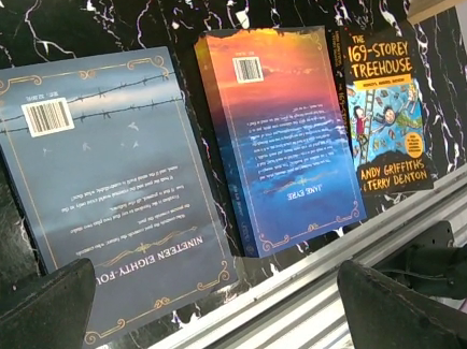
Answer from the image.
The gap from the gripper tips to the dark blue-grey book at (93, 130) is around 21.0 centimetres.
